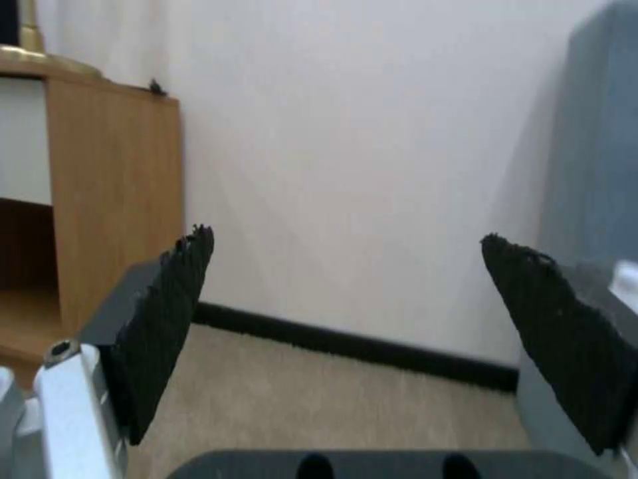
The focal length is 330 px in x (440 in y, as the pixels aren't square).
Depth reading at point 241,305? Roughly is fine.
That's 86 cm.
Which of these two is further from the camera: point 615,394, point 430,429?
It's point 430,429.
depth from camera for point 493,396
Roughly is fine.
Depth: 72 cm.
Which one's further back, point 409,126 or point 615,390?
point 409,126
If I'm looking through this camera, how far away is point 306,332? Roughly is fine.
Estimated at 82 cm.
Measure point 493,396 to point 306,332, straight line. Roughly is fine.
Close to 44 cm.
